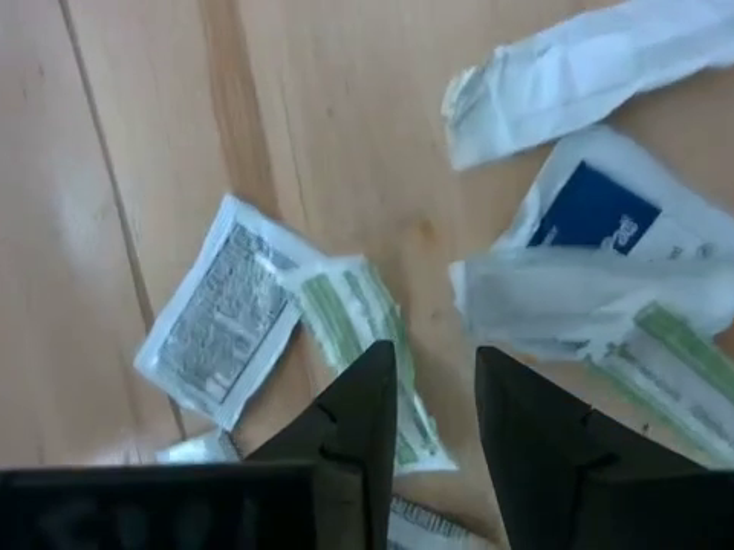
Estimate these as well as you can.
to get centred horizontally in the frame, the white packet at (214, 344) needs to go right.
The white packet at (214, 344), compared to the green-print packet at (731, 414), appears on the left side in the image.
